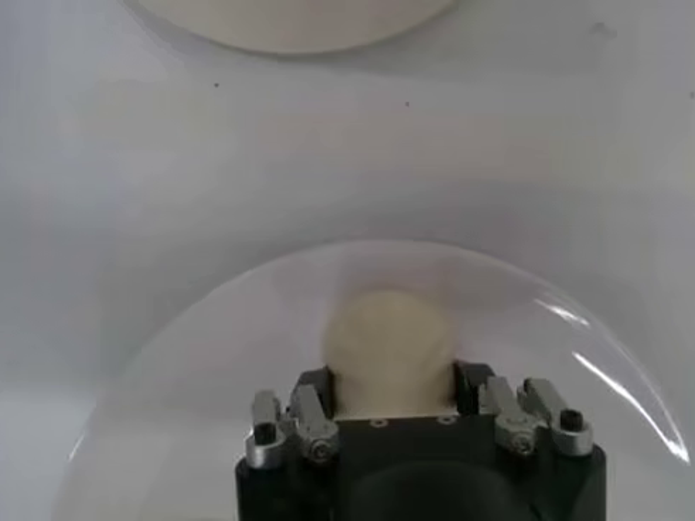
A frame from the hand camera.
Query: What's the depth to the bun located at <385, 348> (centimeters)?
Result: 22.7 centimeters
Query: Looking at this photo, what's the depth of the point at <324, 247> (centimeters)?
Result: 23.7 centimeters
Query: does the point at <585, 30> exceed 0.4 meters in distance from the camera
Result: no
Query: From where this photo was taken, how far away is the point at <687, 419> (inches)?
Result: 9.5 inches
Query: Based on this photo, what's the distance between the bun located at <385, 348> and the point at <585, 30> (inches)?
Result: 9.1 inches
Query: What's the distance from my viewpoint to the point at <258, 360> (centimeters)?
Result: 23.4 centimeters
